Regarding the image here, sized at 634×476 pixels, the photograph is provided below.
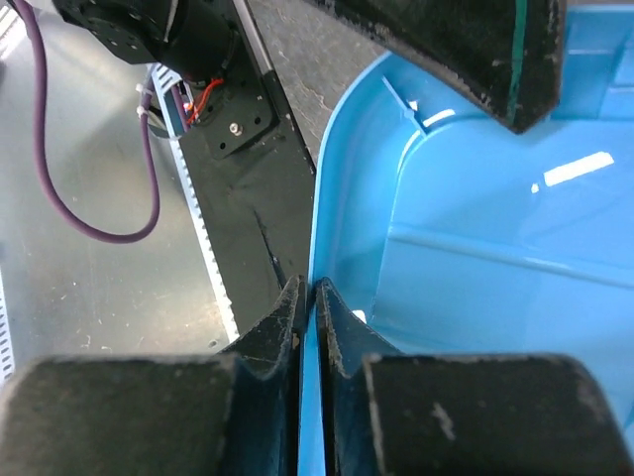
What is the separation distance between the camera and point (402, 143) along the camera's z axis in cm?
13.7

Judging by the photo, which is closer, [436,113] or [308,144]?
[436,113]

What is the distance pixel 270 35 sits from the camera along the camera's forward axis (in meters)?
0.34

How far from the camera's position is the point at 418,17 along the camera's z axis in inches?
3.55

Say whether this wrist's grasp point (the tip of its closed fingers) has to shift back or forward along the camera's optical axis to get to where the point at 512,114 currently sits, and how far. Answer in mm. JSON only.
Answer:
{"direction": "back", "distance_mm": 49}

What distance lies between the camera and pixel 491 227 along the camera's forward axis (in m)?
0.14

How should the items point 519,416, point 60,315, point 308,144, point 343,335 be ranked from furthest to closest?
point 60,315, point 308,144, point 343,335, point 519,416

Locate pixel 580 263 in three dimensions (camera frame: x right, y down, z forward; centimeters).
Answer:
(9.2, 0.8, 13.3)

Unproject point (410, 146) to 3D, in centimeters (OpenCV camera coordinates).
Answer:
(3.4, -3.3, 13.7)

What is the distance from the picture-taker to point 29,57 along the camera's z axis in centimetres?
53.0

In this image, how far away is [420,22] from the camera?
0.09m

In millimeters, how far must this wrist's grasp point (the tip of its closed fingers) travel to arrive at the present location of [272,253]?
171

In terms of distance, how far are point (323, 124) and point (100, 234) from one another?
0.18 meters

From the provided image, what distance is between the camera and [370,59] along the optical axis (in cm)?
29.1

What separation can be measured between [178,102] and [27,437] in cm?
40.3

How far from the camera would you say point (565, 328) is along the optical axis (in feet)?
0.46

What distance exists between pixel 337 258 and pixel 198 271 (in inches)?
9.23

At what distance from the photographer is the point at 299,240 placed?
30.7 cm

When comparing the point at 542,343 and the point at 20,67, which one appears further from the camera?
the point at 20,67

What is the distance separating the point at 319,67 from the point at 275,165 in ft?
0.28

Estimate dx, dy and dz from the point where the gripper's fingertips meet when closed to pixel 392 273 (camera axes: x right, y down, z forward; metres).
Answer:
(0.032, -0.005, 0.001)

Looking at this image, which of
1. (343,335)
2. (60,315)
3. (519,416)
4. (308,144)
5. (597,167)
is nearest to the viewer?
(519,416)

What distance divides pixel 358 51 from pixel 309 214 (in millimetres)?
131

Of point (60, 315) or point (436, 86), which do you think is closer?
point (436, 86)

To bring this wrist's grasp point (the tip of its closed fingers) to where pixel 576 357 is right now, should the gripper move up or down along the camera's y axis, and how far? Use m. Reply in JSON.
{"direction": "down", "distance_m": 0.025}

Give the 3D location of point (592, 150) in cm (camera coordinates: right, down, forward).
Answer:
(9.0, -2.9, 12.5)

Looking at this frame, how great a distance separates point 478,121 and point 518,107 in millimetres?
32
